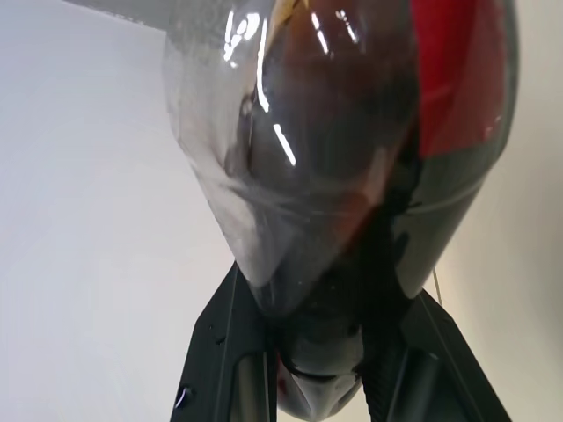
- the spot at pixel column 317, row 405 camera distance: 0.078 meters
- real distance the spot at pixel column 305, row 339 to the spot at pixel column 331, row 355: 0.006 meters
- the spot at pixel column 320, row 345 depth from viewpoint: 0.064 meters
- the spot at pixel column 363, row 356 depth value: 0.068 meters
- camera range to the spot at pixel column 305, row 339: 0.064 meters
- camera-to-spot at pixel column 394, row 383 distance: 0.065 meters
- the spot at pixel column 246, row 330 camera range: 0.064 meters
